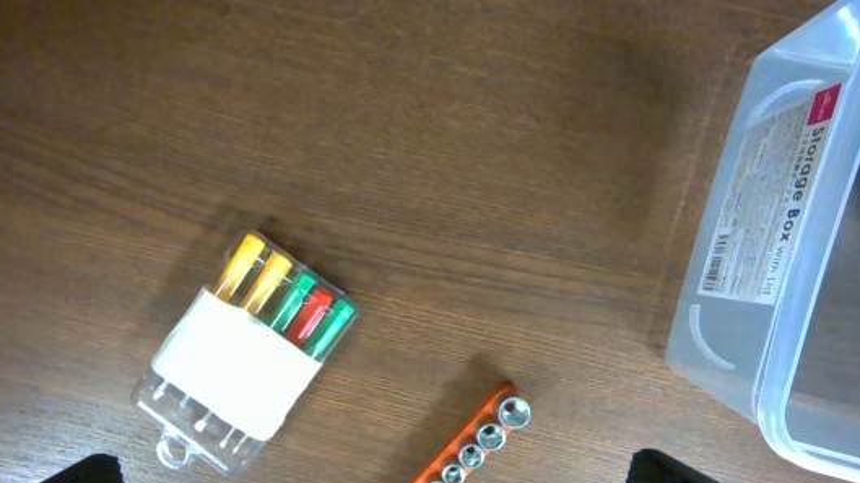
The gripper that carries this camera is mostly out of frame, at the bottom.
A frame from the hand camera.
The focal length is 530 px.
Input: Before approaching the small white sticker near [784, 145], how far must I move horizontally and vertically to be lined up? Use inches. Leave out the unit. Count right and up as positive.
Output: 6.1, 1.4
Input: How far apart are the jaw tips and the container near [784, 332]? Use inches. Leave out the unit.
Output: 6.1
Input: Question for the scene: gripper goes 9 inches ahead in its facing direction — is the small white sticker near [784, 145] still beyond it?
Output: no
